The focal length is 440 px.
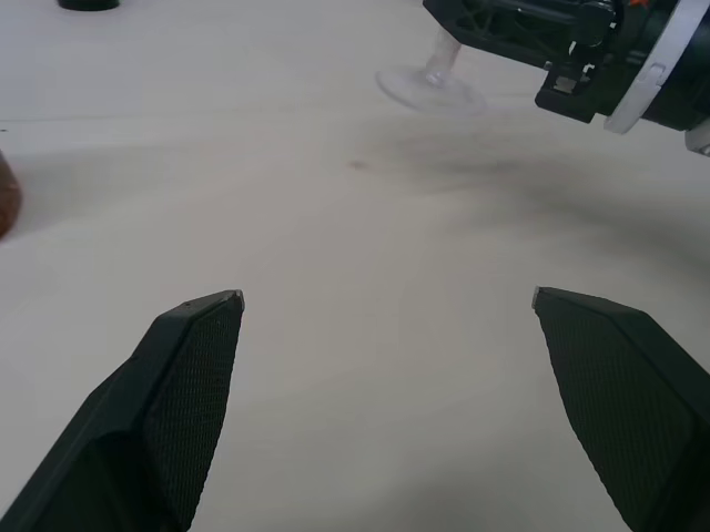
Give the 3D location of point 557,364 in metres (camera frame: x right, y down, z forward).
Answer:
(0.043, 0.020, 0.093)

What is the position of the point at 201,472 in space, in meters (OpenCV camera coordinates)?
(-0.026, 0.035, 0.074)

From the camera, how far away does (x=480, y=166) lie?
303 mm

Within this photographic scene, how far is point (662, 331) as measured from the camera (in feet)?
0.233

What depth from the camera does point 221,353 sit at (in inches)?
3.40

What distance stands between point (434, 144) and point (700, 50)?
0.538ft

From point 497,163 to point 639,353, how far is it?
26.2cm

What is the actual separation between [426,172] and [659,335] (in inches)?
9.10

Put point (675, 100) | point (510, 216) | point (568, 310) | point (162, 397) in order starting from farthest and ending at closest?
point (510, 216) → point (675, 100) → point (568, 310) → point (162, 397)

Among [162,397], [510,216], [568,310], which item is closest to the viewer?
[162,397]

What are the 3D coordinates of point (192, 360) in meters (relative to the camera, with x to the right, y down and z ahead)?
(-0.027, 0.015, 0.072)

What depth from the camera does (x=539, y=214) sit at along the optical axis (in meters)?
0.270

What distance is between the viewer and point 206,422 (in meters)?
0.076

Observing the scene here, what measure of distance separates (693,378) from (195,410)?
0.251 ft

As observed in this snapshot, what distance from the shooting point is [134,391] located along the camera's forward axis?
0.061 meters

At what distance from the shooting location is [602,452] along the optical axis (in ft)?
0.247

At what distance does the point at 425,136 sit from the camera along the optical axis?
1.053 feet

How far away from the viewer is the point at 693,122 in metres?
0.190

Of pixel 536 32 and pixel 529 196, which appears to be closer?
pixel 536 32

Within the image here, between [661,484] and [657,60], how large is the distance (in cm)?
18.1

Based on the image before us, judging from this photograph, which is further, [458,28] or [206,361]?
[458,28]

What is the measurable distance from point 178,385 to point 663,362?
0.074m

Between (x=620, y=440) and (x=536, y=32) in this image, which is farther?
(x=536, y=32)
